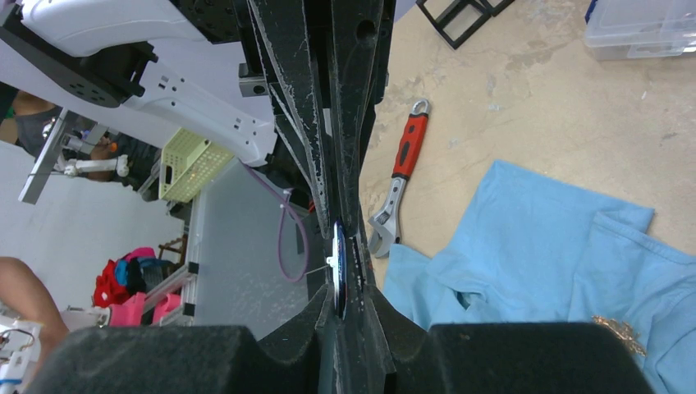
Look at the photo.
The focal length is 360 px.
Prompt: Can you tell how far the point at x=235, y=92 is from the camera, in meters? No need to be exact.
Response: Roughly 0.82 m.

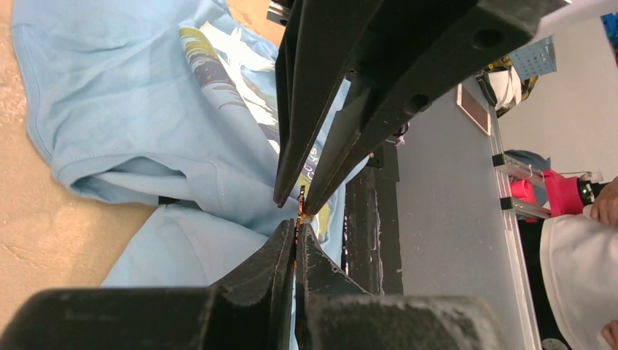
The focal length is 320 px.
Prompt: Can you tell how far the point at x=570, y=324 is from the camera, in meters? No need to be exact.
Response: Roughly 0.77 m.

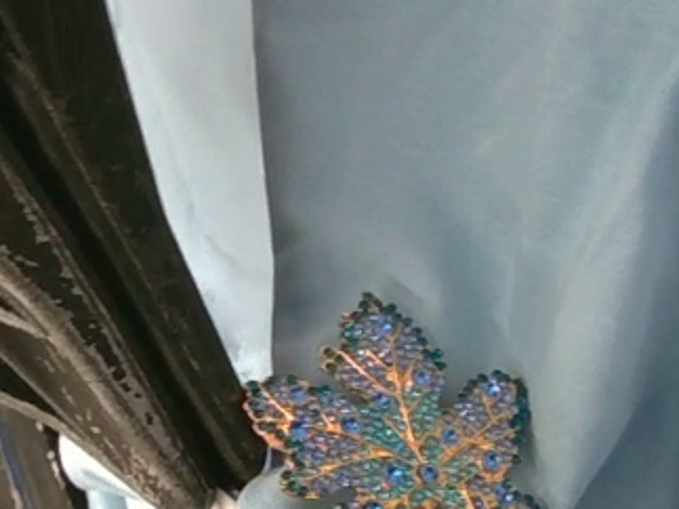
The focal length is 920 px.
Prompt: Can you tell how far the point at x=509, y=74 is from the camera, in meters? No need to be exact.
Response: Roughly 0.14 m.

